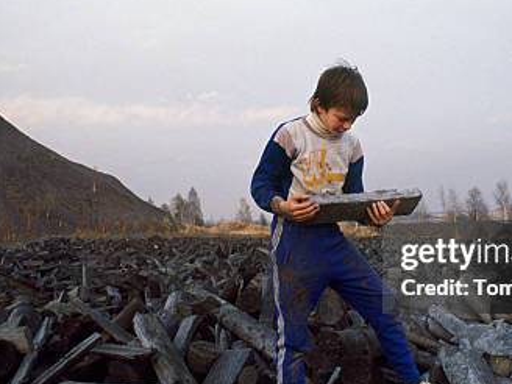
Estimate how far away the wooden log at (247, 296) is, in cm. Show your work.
Edges: (254, 279), (253, 317)
Physical size ≈ 34.8 cm
Size in the image = √((254 − 253)² + (317 − 279)²) = 38 px
Focal length ≈ 600 px
Distance from the camera = focal length × physical size / size in the image = 600 × 34.8 / 38 = 549.5 cm
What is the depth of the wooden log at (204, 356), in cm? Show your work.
Edges: (215, 343), (193, 374)
Physical size ≈ 29.6 cm
Size in the image = √((215 − 193)² + (374 − 343)²) = 38 px
Distance from the camera = focal length × physical size / size in the image = 600 × 29.6 / 38 = 467.4 cm
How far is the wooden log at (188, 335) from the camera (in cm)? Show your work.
Edges: (197, 314), (180, 354)
Physical size ≈ 36.9 cm
Size in the image = √((197 − 180)² + (354 − 314)²) = 43 px
Distance from the camera = focal length × physical size / size in the image = 600 × 36.9 / 43 = 514.9 cm
